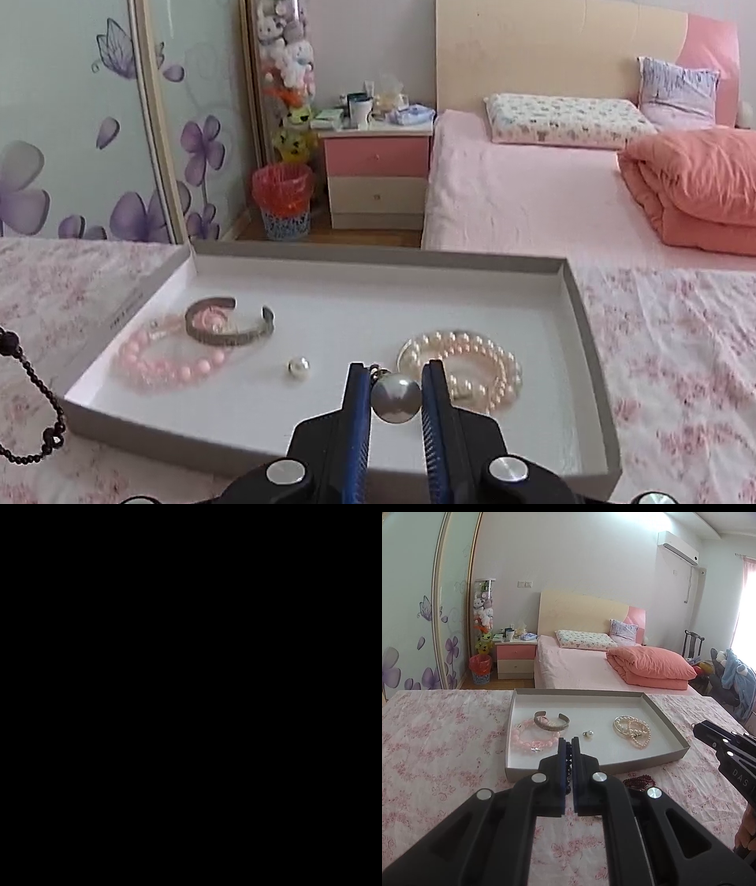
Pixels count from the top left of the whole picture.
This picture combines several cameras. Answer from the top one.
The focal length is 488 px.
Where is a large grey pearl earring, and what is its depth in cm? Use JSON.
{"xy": [395, 396], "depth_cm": 11.7}
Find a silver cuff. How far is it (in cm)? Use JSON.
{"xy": [227, 331], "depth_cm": 33.6}
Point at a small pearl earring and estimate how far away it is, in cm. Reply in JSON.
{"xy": [299, 367], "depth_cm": 30.2}
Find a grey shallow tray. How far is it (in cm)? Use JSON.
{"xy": [578, 329], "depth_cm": 30.6}
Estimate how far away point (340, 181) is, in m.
2.024
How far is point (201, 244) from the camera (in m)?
0.409
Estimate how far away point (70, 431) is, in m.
0.249
